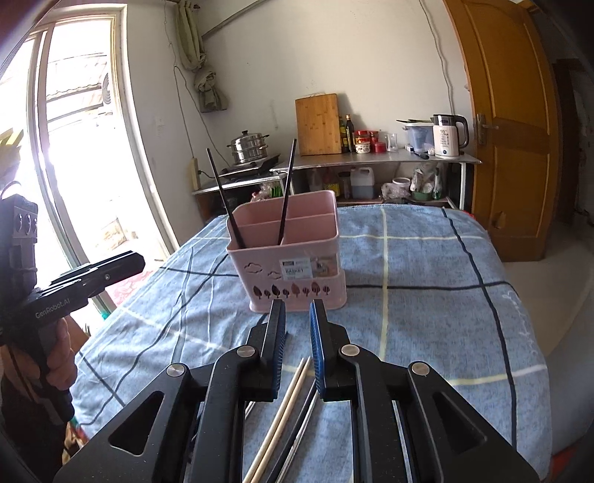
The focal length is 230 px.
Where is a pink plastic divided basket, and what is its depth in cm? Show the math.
Position in the image: (300, 270)
Edge pixels: (232, 261), (338, 248)
Apparent size = √((338 - 232)² + (261 - 248)²) = 107 px
Real size ≈ 13.6 cm
Distance = focal length · real size / apparent size = 230 · 13.6 / 107 = 29.2 cm
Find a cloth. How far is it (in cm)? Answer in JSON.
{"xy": [430, 294], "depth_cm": 28.1}
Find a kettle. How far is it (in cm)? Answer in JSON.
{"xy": [448, 146], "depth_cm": 87.6}
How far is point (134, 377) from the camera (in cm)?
23.5
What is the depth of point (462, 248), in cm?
34.8
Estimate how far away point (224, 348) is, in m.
0.278
